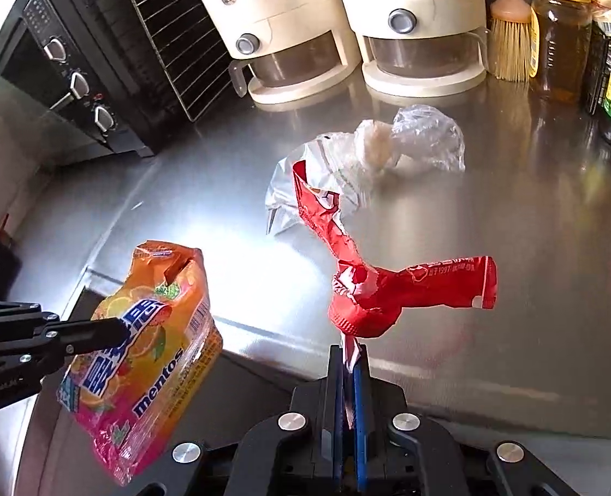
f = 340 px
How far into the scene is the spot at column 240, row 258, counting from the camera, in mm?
262
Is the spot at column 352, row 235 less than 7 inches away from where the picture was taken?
nope
